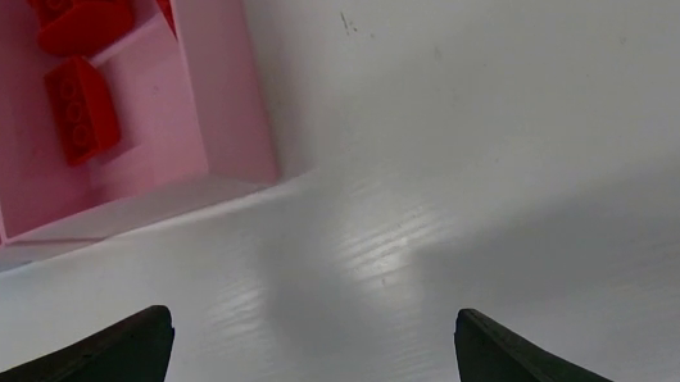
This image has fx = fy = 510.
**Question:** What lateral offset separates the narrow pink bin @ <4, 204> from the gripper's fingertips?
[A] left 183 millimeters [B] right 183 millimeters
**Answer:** [A]

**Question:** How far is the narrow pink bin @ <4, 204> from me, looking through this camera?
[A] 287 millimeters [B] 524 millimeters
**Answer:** [A]

